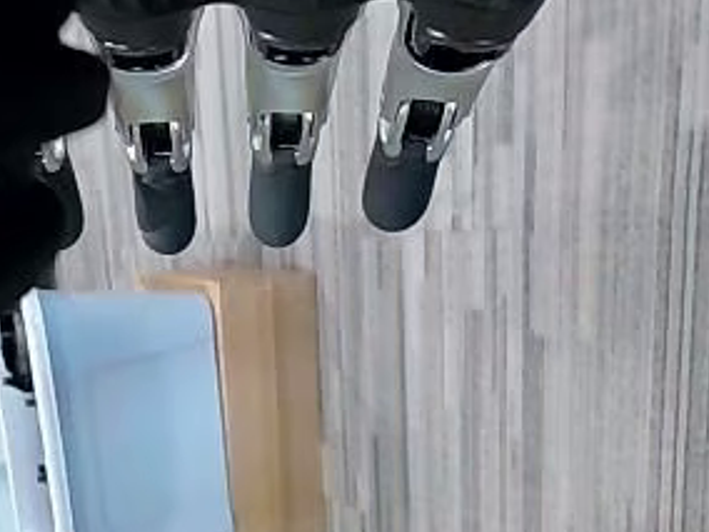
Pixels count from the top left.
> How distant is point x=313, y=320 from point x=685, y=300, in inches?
approximately 17.7 in
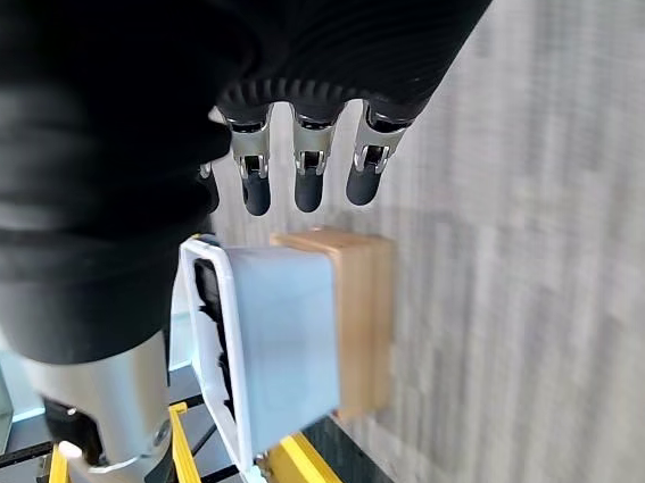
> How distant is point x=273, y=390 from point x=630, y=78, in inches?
approximately 23.1 in
